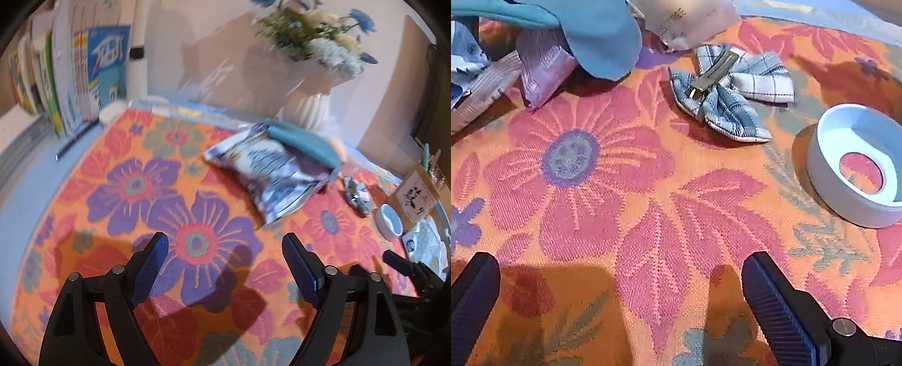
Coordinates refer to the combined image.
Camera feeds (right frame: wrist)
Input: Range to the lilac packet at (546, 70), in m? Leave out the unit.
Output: 0.173
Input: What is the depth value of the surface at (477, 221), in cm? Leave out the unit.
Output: 14.1
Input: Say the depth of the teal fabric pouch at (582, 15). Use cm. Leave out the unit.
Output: 16.1
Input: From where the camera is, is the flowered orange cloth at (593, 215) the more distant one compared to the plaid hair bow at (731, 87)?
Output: Nope.
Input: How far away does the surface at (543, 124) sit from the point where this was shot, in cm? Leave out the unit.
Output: 18.1
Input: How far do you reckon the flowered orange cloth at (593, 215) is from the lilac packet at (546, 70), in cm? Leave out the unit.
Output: 8.8
